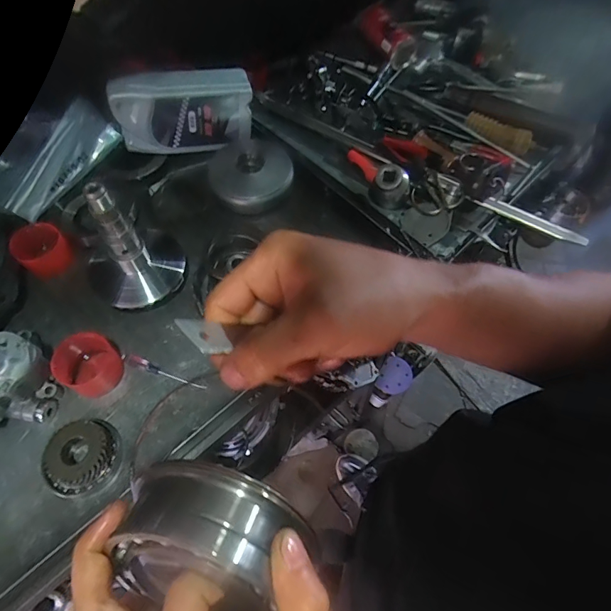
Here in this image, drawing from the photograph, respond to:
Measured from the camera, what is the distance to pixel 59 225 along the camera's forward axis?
638 mm

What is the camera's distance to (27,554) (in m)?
0.432

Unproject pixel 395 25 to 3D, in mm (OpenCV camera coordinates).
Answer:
(191, -593, 895)

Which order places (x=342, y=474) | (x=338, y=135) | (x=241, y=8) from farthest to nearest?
(x=342, y=474)
(x=241, y=8)
(x=338, y=135)

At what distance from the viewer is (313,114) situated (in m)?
0.887

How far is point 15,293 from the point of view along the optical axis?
0.572 m

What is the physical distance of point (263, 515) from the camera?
202 mm

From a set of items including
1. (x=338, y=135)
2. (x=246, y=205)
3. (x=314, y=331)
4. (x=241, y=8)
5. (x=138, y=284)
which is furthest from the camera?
(x=241, y=8)

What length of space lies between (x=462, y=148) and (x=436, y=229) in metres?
0.200

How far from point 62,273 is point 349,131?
561 mm

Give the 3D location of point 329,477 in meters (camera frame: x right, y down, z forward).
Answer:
(0.071, 0.510, 1.254)

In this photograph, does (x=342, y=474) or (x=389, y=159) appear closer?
(x=389, y=159)

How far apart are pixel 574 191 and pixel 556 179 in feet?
1.224

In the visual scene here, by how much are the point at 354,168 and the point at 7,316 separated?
597 millimetres

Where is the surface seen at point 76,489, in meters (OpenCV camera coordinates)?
(-0.249, 0.200, 0.459)

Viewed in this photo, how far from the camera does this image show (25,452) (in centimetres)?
49.1

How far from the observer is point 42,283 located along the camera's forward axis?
1.971ft

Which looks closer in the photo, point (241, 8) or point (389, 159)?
point (389, 159)

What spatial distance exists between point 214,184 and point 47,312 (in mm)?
309

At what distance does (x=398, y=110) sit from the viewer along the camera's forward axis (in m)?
0.847

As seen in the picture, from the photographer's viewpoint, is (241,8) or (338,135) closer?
(338,135)

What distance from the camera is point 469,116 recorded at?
30.95 inches

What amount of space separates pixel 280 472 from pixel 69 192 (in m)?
0.947
